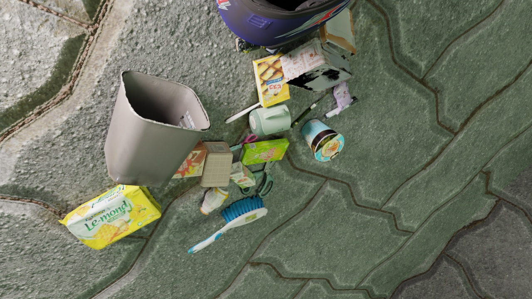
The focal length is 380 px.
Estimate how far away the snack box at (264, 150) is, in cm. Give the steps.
Endpoints: (240, 155), (287, 147)
Physical size ≈ 15.4 cm
Apparent size = √((287 − 240)² + (155 − 147)²) = 48 px
Depth = focal length × physical size ÷ apparent size = 380 × 15.4 ÷ 48 = 121.9 cm
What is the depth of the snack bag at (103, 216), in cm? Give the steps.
Endpoints: (74, 235), (151, 194)
Physical size ≈ 24.9 cm
Apparent size = √((151 − 74)² + (235 − 194)²) = 87 px
Depth = focal length × physical size ÷ apparent size = 380 × 24.9 ÷ 87 = 108.8 cm
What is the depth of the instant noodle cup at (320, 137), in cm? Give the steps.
Endpoints: (302, 128), (339, 152)
Physical size ≈ 14.8 cm
Apparent size = √((339 − 302)² + (152 − 128)²) = 44 px
Depth = focal length × physical size ÷ apparent size = 380 × 14.8 ÷ 44 = 127.8 cm
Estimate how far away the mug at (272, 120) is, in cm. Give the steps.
Endpoints: (249, 124), (290, 114)
Physical size ≈ 12.4 cm
Apparent size = √((290 − 249)² + (124 − 114)²) = 42 px
Depth = focal length × physical size ÷ apparent size = 380 × 12.4 ÷ 42 = 112.2 cm
